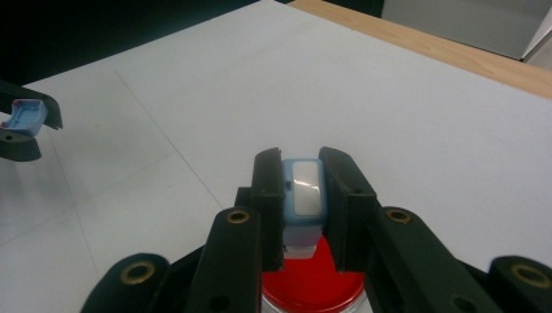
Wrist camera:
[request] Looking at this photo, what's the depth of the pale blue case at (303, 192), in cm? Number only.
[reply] 8.9
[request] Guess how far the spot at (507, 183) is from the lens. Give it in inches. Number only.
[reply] 8.1
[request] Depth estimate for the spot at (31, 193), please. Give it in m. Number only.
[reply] 0.238
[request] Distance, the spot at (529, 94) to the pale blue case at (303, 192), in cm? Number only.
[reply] 30.9
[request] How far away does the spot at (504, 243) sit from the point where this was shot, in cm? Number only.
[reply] 17.6
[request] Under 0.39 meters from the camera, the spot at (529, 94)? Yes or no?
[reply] Yes.
